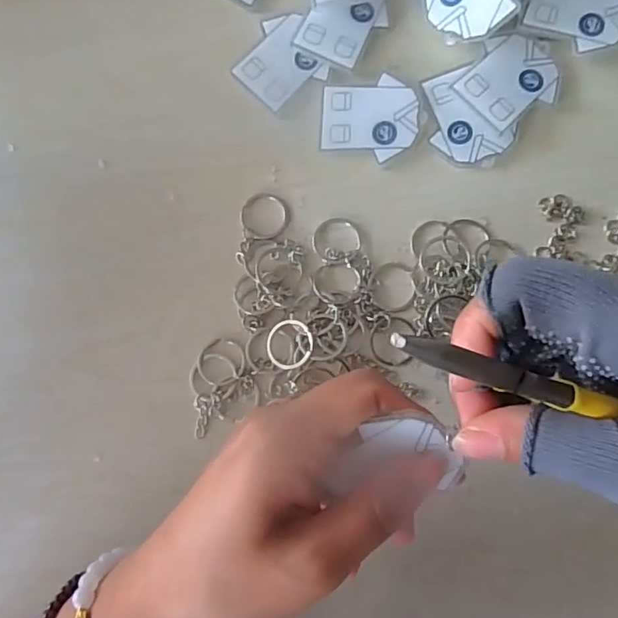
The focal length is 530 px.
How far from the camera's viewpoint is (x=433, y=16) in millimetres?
283

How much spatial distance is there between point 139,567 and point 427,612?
0.520 feet

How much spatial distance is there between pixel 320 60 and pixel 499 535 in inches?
10.37

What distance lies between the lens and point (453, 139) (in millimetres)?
279

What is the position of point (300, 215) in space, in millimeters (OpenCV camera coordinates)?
(-5, -48, 279)

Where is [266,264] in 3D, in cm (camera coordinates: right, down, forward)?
(-2.2, -2.2, 27.1)

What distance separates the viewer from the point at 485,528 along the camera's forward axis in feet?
0.877

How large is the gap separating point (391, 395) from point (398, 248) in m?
0.112

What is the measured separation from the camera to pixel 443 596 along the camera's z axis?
0.860ft

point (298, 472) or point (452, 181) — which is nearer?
point (298, 472)

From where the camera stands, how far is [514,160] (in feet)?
0.911

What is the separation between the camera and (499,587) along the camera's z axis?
259mm

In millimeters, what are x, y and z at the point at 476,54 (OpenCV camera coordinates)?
(86, -130, 282)

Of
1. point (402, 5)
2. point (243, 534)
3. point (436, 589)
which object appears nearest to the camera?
point (243, 534)

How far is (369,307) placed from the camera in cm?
26.8

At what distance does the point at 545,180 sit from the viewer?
0.276 m

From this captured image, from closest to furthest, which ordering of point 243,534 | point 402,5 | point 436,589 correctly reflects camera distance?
point 243,534
point 436,589
point 402,5

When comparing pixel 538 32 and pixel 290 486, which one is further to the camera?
pixel 538 32

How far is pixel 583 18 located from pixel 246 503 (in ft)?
0.932

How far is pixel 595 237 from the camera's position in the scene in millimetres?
269

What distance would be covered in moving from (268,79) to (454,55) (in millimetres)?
97

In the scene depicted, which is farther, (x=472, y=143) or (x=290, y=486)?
(x=472, y=143)

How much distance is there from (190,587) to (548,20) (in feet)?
1.005
